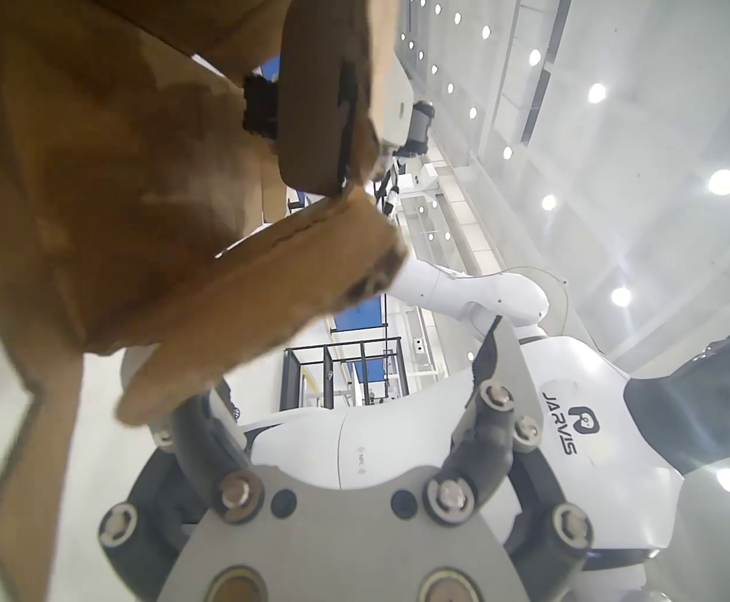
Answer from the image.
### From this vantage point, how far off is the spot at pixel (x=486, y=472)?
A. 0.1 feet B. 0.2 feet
B. 0.2 feet

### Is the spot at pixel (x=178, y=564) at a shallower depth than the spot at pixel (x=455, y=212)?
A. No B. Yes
B. Yes

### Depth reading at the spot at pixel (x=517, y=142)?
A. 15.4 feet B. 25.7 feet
A. 15.4 feet

